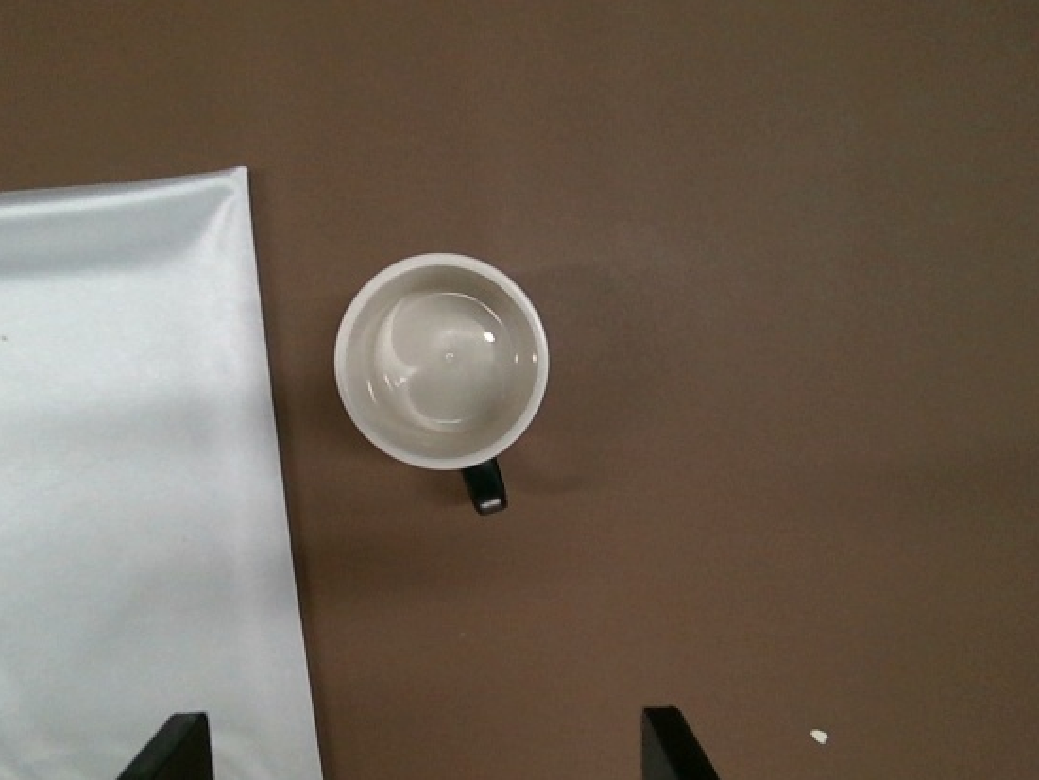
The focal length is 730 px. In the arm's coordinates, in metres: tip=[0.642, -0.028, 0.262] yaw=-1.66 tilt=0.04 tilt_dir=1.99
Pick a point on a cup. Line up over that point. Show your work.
Cup: pixel (441, 348)
Where the gripper would land: (468, 496)
Error right in the picture ≈ -0.014 m
Error up in the picture ≈ 0.086 m
Picture right, in the arm's axes = (cos(yaw), sin(yaw)) = (cos(-1.66), sin(-1.66)) = (-0.089, -0.996)
Picture up, in the arm's axes = (-sin(yaw), cos(yaw)) = (0.996, -0.089)
Move = error right * picture right + error up * picture up = -0.014 * (-0.089, -0.996) + 0.086 * (0.996, -0.089) = (0.087, 0.006) m
Target = tip + move = (0.642, -0.028) + (0.087, 0.006) = (0.729, -0.022) m
Distance to move = sqrt(0.087^2 + 0.006^2) = 0.087 m
Already lined up (within 0.02 m)? 0.087 >= 0.02, so no
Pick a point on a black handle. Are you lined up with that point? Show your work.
Black handle: pixel (482, 478)
Where the gripper would land: (468, 496)
Error right in the picture ≈ 0.010 m
Error up in the picture ≈ 0.017 m
Picture right, in the arm's axes = (cos(yaw), sin(yaw)) = (cos(-1.66), sin(-1.66)) = (-0.089, -0.996)
Picture up, in the arm's axes = (-sin(yaw), cos(yaw)) = (0.996, -0.089)
Move = error right * picture right + error up * picture up = 0.010 * (-0.089, -0.996) + 0.017 * (0.996, -0.089) = (0.016, -0.011) m
Target = tip + move = (0.642, -0.028) + (0.016, -0.011) = (0.658, -0.039) m
Distance to move = sqrt(0.016^2 + (-0.011)^2) = 0.019 m
Lined up (within 0.02 m)? 0.019 < 0.02, so yes
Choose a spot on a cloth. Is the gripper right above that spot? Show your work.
Cloth: pixel (80, 554)
Where the gripper would land: (468, 496)
Error right in the picture ≈ -0.231 m
Error up in the picture ≈ -0.032 m
Picture right, in the arm's axes = (cos(yaw), sin(yaw)) = (cos(-1.66), sin(-1.66)) = (-0.089, -0.996)
Picture up, in the arm's axes = (-sin(yaw), cos(yaw)) = (0.996, -0.089)
Move = error right * picture right + error up * picture up = -0.231 * (-0.089, -0.996) + (-0.032) * (0.996, -0.089) = (-0.011, 0.233) m
Target = tip + move = (0.642, -0.028) + (-0.011, 0.233) = (0.631, 0.205) m
Distance to move = sqrt((-0.011)^2 + 0.233^2) = 0.233 m
Lined up (within 0.02 m)? 0.233 >= 0.02, so no
